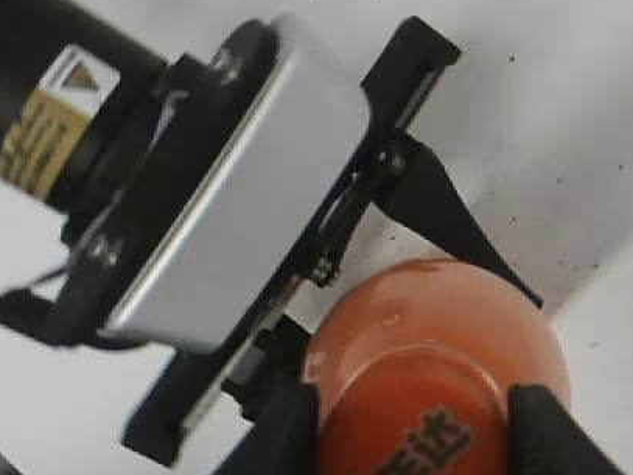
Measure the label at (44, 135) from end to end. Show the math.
True span: about 4.0 cm
Edge pixels: (15, 184), (94, 56)
Span in the image = sqrt((94 - 15)^2 + (184 - 56)^2) = 150 px
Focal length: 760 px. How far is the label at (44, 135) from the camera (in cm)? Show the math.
Depth = focal length * true span / span in the image = 760 * 4.0 / 150 = 20.3 cm
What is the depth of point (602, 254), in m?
0.346
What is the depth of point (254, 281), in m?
0.154
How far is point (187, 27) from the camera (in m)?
0.361
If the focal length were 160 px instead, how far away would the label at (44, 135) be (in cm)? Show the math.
Depth = focal length * true span / span in the image = 160 * 4.0 / 150 = 4.3 cm
